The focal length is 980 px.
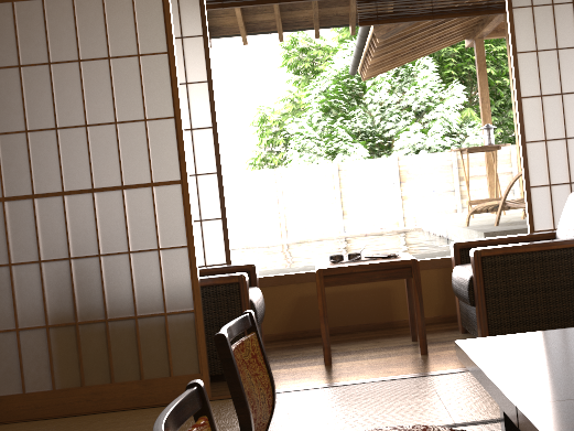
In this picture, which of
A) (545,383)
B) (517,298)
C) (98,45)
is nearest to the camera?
(545,383)

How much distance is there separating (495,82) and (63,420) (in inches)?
602

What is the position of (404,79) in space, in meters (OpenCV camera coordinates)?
(2.20, -2.52, 18.05)

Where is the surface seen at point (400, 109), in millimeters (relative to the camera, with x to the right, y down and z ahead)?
(1987, -1851, 16972)

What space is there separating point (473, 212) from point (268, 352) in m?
3.12

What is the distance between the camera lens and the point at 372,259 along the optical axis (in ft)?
17.1

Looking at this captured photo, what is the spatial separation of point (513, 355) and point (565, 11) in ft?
28.9

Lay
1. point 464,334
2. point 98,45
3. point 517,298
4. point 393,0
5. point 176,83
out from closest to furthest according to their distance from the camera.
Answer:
point 176,83 → point 517,298 → point 464,334 → point 393,0 → point 98,45

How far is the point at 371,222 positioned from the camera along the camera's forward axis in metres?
12.2

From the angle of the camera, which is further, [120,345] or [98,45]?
[98,45]

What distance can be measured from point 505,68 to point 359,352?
14090 millimetres

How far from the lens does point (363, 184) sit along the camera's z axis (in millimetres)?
12222

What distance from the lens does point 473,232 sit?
7609 millimetres

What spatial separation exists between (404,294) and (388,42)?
10.5 feet

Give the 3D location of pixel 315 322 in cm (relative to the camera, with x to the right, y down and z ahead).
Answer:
(18, 67, 616)

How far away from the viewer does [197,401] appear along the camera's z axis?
1.84m

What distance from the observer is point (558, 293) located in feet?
15.7

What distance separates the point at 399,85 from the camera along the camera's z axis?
1783cm

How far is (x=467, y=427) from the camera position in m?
3.44

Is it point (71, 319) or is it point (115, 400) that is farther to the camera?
point (71, 319)

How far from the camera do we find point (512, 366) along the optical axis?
2.63m

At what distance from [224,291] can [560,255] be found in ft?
5.50
